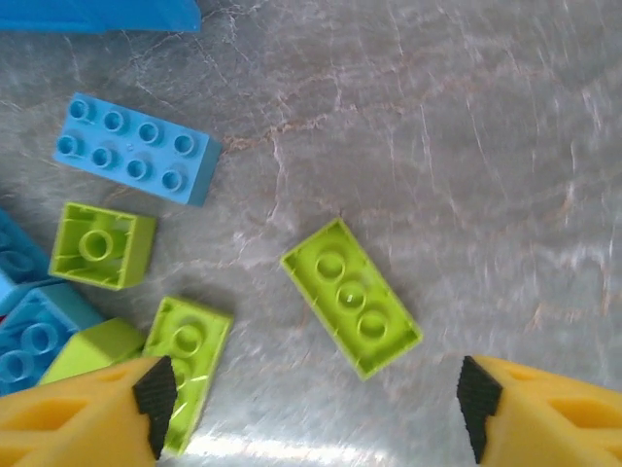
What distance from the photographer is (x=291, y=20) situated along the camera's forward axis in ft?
0.59

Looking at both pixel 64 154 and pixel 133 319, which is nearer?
pixel 64 154

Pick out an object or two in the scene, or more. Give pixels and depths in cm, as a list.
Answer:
- upturned lime green brick [352, 297]: 17.3 cm

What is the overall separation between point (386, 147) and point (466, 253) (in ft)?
0.20

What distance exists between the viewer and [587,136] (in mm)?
174

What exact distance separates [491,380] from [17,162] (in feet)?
0.73

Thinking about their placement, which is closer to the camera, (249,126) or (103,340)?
(103,340)

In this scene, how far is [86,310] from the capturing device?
6.82 inches

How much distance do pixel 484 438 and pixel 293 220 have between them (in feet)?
0.39

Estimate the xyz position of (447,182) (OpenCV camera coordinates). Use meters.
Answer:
(0.062, -0.022, 0.177)

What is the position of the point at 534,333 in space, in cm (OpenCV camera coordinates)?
(10.1, 4.8, 17.4)

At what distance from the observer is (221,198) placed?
7.12 inches

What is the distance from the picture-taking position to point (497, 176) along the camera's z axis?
17.6 centimetres

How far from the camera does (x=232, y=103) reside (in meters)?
0.18

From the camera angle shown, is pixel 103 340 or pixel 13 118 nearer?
pixel 103 340

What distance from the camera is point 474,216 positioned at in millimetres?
176

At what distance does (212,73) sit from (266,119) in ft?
0.11

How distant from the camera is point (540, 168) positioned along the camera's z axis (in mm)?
175
